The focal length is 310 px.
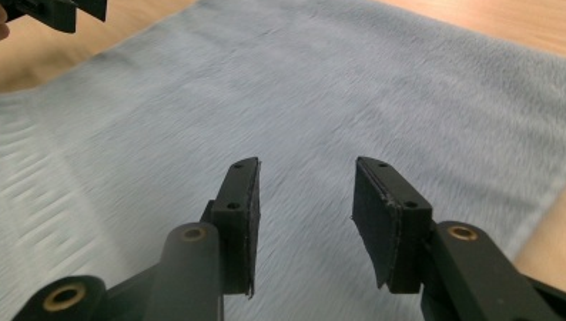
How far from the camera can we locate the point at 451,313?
0.063m

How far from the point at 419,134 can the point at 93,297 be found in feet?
0.623

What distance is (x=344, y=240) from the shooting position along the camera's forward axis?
157 mm

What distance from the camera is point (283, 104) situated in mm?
226

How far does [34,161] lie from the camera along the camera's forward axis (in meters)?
0.232

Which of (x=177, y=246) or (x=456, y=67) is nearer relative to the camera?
(x=177, y=246)

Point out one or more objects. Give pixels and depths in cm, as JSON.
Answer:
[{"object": "towel", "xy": [300, 84], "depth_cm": 24.0}]

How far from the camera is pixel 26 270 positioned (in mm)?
175

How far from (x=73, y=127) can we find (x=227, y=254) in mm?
243

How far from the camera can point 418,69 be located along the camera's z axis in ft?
0.770

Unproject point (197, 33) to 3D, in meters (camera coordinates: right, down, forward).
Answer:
(-0.087, -0.129, 0.316)

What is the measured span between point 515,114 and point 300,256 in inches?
6.40

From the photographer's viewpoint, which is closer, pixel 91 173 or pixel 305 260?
pixel 305 260

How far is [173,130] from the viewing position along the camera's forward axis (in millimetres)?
224

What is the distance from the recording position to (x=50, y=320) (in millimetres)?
49

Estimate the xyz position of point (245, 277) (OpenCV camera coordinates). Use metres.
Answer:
(-0.009, 0.029, 0.076)

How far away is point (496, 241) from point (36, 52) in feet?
1.532

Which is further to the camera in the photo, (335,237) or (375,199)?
(335,237)
